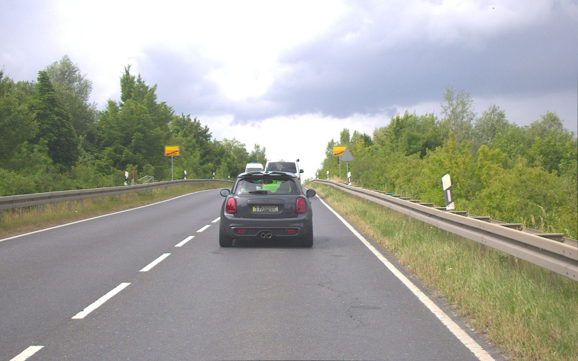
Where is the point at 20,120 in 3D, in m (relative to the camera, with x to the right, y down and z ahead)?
(-9.73, -2.05, 37.62)

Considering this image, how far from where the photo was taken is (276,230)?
18271 mm

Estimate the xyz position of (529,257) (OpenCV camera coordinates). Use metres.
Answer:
(2.56, 0.85, 10.90)

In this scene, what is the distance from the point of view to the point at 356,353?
8371 millimetres

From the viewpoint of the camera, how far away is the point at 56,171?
40.5 meters

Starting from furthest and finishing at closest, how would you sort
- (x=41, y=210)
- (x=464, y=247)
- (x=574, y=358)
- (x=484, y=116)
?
1. (x=484, y=116)
2. (x=41, y=210)
3. (x=464, y=247)
4. (x=574, y=358)

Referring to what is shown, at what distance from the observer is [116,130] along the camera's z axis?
73162mm

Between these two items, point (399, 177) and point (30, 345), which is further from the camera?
point (399, 177)

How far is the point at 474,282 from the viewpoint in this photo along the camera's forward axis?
1185 centimetres

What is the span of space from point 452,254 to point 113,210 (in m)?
20.1

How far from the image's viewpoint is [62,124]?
4655 cm

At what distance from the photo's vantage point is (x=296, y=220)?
18231 millimetres

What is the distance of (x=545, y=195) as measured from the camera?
817 inches

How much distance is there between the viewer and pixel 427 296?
11990 millimetres

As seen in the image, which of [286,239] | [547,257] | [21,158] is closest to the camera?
[547,257]

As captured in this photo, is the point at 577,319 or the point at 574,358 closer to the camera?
the point at 574,358

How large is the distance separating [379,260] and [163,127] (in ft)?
194

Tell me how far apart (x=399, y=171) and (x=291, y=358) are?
3705cm

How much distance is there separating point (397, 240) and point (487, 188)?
7866mm

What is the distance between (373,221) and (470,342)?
16663 millimetres

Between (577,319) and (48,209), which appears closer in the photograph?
(577,319)

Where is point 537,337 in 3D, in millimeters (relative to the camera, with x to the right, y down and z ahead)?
(2019, 1289, 8314)

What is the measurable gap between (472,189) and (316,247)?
11187 millimetres
